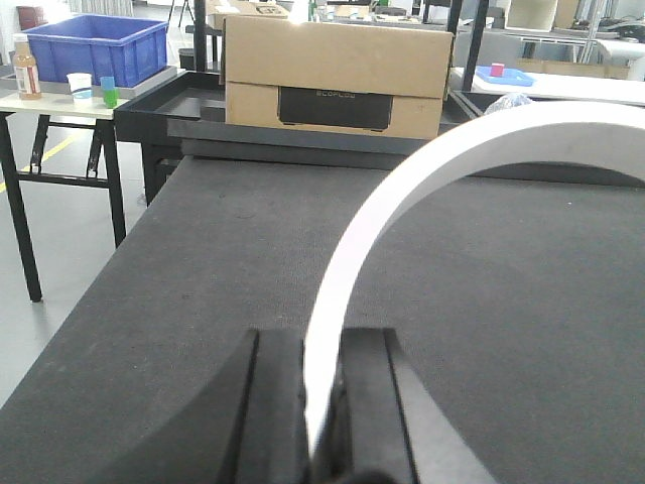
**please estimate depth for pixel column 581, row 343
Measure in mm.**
Approximately 617 millimeters.

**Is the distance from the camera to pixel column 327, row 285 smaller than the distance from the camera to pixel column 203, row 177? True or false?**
true

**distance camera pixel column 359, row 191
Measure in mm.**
The depth is 989 millimeters.

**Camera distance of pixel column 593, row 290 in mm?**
It's about 726 millimeters away.

